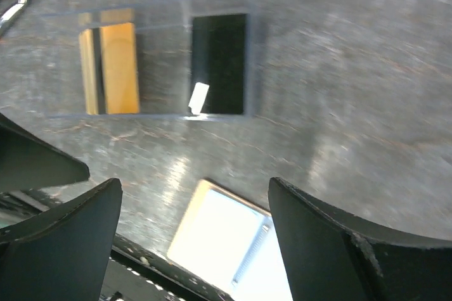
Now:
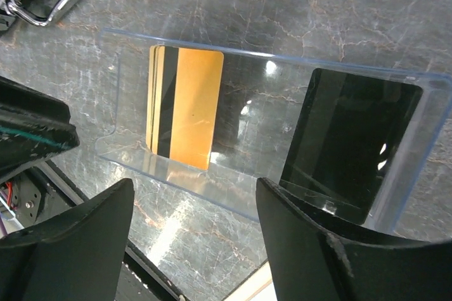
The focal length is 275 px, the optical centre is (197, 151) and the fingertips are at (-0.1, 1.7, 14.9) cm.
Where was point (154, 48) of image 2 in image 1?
[83, 32]
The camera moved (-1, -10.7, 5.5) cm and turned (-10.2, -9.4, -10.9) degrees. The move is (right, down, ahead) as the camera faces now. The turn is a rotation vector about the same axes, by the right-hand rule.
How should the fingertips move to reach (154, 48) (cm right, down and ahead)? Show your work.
Match in image 1: (83, 32)
Lens distortion: small
With the camera's turn undone = (83, 32) rotated by (10.2, 9.4, 10.9) degrees = (154, -41)
Shift in y = -41 - 48 = -89 px
Pixels from centre = -41 - 151 = -192 px
Depth = (focal length × move down - pixels from centre × move ahead) / shift = (275 × (-10.7) - (-192) × 5.5) / (-89) = (-2942.5 - (-1056)) / (-89) = -1886.5 / (-89) = 21.2 cm
Right of the camera = (x - centre x) × depth / focal length = (154 - 197) × 21.2 / 275 = -3.3 cm
Down from the camera = (y - centre y) × depth / focal length = (48 - 151) × 21.2 / 275 = -7.9 cm
From the fingertips = (right, down, depth) - fingertips = (-3.3, -7.9, 21.2) - (-0.1, 1.7, 14.9) = (-3.2, -9.6, 6.3) cm
Would the fingertips close on that exact spot? no
